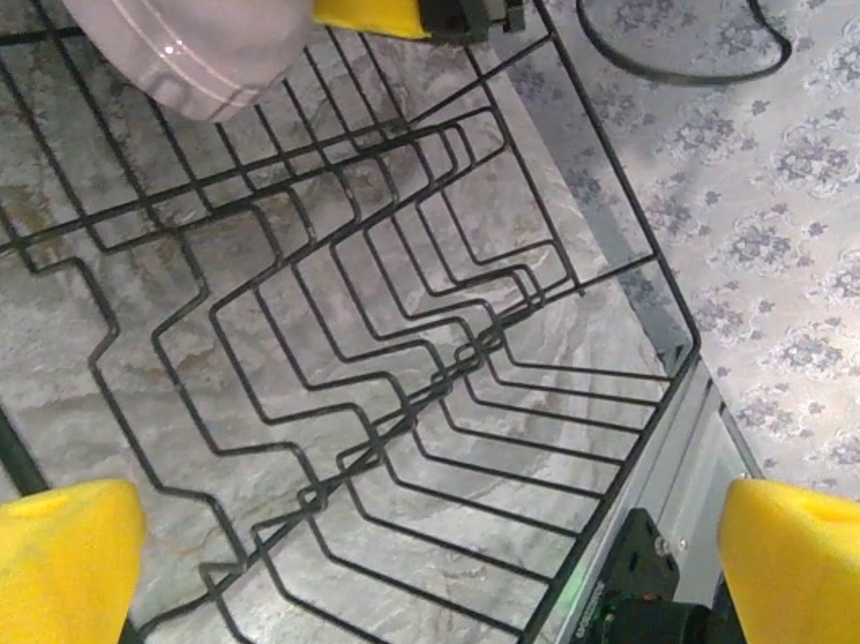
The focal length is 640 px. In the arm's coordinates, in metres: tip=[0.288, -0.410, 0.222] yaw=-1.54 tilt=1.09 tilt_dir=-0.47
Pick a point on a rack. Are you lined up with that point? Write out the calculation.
Rack: at (296, 219)
Going straight down, the gripper lands at: (53, 549)
Gap right in the image: about 0.080 m
Gap up in the image: about 0.167 m
Image right, in the arm's axes = (cos(yaw), sin(yaw)) = (cos(-1.54), sin(-1.54)) = (0.031, -1.000)
Image up, in the arm's axes = (-sin(yaw), cos(yaw)) = (1.000, 0.031)
Move = gap right * image right + gap up * image up = 0.080 * (0.031, -1.000) + 0.167 * (1.000, 0.031) = (0.169, -0.075) m
New position = tip + move = (0.288, -0.410) + (0.169, -0.075) = (0.457, -0.485) m
Length of the move = sqrt(0.169^2 + (-0.075)^2) = 0.185 m
Lined up (within 0.02 m)? 0.185 >= 0.02, so no
